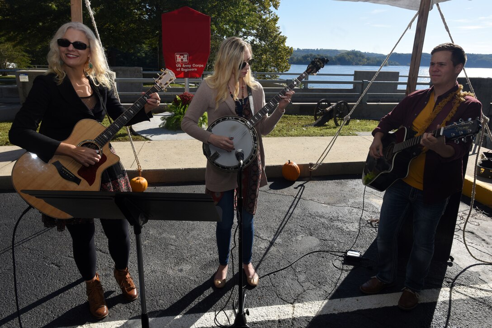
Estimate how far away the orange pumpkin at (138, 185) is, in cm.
532.4
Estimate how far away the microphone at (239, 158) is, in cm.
289.3
